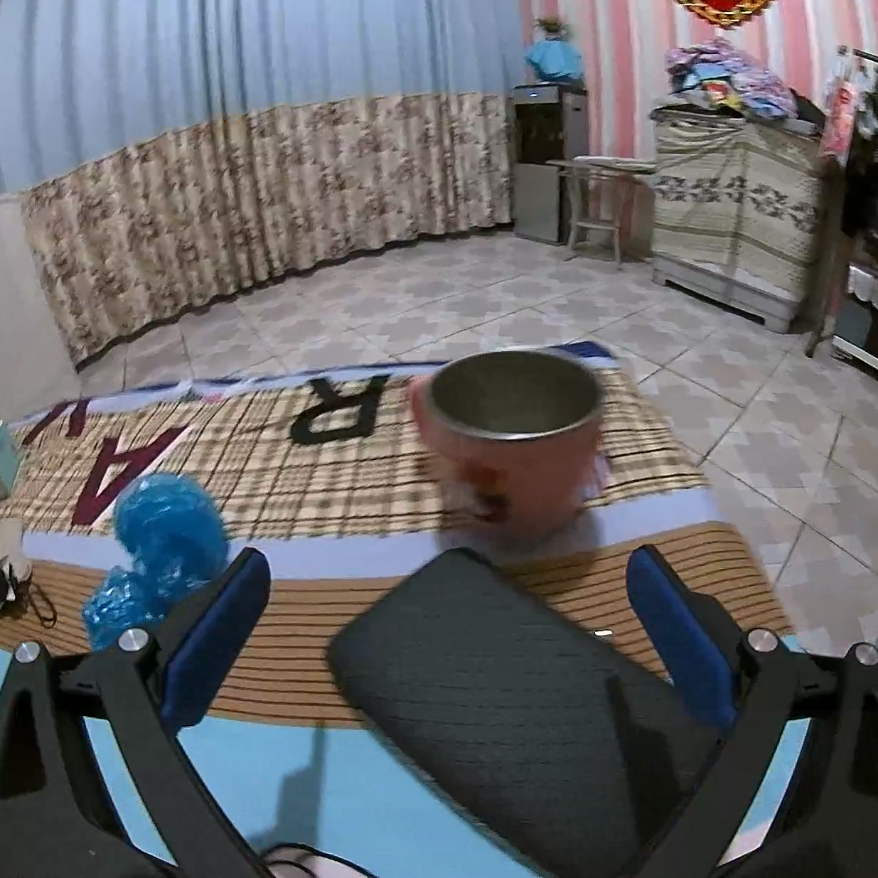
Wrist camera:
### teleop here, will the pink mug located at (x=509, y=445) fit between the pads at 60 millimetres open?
no

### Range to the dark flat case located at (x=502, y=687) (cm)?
around 13.1 centimetres

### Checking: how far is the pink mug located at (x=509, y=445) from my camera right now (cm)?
around 15.8 centimetres

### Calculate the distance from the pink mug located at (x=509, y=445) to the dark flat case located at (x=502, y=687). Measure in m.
around 0.088 metres

